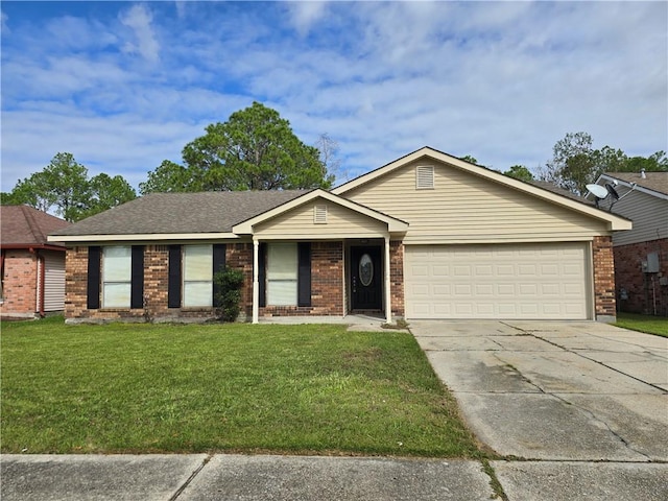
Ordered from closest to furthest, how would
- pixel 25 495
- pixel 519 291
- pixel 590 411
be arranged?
pixel 25 495, pixel 590 411, pixel 519 291

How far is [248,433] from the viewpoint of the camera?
11.8 ft

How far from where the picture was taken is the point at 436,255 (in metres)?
11.9

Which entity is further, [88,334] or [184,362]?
[88,334]

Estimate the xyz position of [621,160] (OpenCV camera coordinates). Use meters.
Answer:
(21.28, -6.68, 31.44)

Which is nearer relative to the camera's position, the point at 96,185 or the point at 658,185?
the point at 658,185

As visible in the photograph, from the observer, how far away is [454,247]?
11.9 meters

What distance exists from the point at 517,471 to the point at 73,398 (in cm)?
441

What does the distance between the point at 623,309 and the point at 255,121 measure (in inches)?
968

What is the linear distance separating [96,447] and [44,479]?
48 centimetres

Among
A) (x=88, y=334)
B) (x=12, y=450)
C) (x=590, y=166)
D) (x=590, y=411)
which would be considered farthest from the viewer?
(x=590, y=166)

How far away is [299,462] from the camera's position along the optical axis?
3.13 m

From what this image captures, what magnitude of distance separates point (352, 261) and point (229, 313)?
397 centimetres

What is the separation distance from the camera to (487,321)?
11.2m

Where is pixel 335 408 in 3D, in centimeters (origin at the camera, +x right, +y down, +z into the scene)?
(2, 156, 418)

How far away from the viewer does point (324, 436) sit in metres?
3.53

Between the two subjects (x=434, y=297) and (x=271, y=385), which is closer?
(x=271, y=385)

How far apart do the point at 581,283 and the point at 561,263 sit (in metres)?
0.73

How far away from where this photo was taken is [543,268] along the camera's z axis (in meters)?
11.6

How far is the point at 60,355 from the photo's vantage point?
275 inches

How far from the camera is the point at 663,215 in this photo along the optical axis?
13484mm

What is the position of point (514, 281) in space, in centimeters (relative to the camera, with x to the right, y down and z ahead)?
(493, 84, 1164)

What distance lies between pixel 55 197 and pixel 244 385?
131 feet
